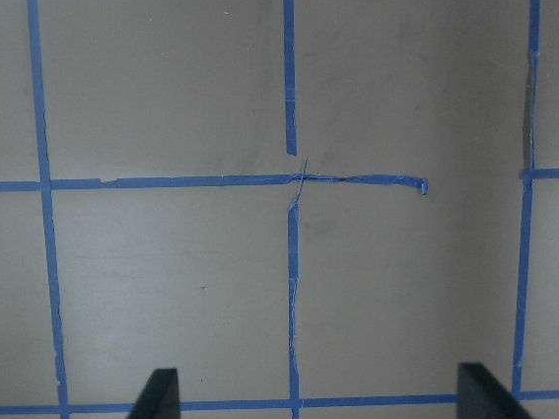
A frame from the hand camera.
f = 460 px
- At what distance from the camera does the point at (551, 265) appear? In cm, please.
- ~47.2 cm
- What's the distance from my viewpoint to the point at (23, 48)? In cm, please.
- ~43.6 cm
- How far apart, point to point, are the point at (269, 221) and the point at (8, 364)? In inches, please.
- ~12.4 in
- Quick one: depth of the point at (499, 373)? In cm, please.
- ~48.8 cm
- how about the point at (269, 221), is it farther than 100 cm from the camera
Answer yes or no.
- no
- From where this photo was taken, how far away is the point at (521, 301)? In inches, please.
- ~18.8 in
